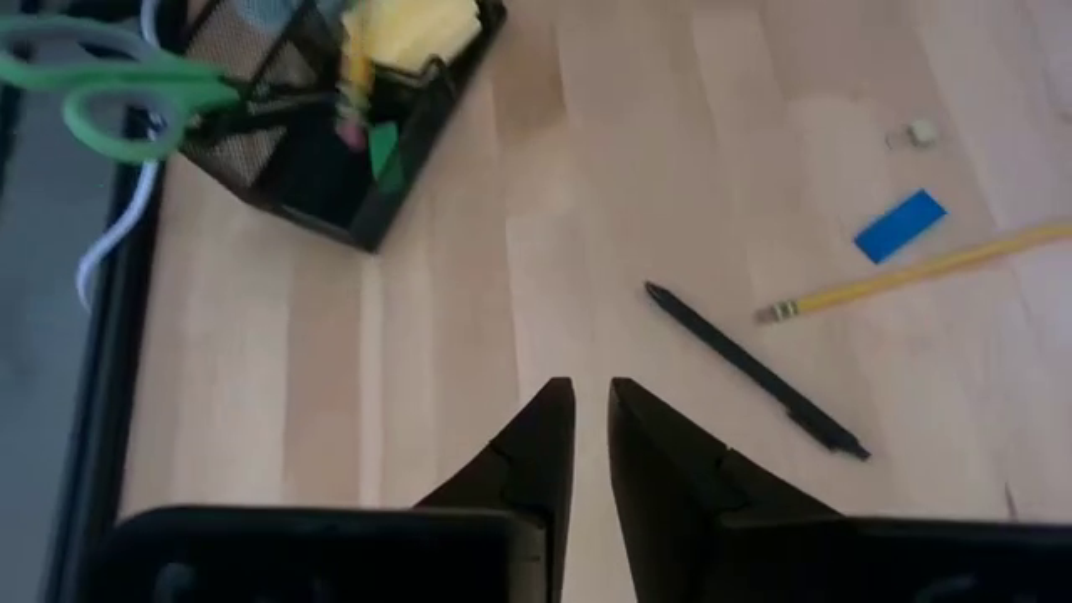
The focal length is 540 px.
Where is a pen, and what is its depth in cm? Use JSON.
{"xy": [754, 369], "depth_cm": 29.4}
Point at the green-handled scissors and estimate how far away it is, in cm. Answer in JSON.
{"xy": [101, 91], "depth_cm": 23.5}
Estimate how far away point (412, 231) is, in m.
0.348
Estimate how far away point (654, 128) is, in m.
0.352
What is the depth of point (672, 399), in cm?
29.8
